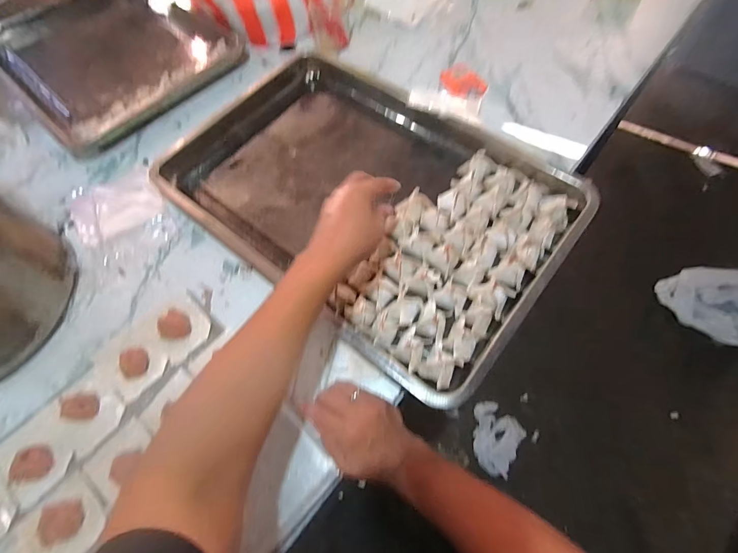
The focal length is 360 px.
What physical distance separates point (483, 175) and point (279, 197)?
0.33 meters

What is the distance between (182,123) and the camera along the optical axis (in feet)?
2.27

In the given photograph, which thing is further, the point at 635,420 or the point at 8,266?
the point at 635,420

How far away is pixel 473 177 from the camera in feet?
1.81

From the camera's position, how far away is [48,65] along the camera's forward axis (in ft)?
2.98

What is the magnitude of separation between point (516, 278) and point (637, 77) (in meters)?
0.50

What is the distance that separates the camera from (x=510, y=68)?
27.72 inches

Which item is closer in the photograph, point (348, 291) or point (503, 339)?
point (503, 339)

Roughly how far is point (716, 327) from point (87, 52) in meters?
1.95

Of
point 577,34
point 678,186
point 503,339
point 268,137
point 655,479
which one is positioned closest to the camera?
point 503,339

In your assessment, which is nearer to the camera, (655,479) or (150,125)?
(150,125)

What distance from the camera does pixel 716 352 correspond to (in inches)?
43.26

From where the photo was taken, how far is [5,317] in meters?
0.46

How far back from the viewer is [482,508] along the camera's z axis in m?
0.35

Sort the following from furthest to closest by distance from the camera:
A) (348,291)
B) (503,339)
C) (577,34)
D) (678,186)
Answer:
(678,186)
(577,34)
(348,291)
(503,339)

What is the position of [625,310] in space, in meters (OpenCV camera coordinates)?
(0.886, 0.118, 1.236)

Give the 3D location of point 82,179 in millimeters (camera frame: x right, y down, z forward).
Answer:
(-508, -173, 636)

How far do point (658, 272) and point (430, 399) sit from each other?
46.68 inches

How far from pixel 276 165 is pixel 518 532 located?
23.24 inches

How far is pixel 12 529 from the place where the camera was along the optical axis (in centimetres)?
40.4

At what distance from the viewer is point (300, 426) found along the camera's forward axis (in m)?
0.43

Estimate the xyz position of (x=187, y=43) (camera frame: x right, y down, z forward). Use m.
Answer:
(-0.449, -0.575, 0.885)

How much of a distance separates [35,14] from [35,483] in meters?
1.16
